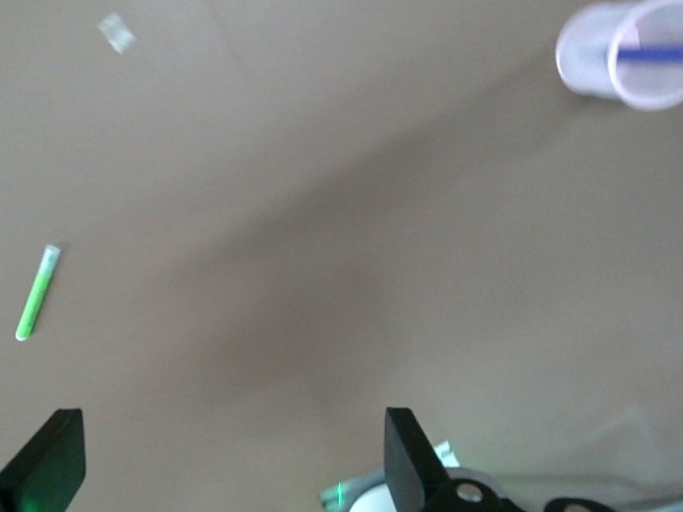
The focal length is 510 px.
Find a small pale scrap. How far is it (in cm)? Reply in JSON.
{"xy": [113, 26], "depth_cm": 51.0}
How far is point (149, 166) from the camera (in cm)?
55.7
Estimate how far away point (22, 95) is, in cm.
53.2
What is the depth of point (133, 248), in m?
0.589
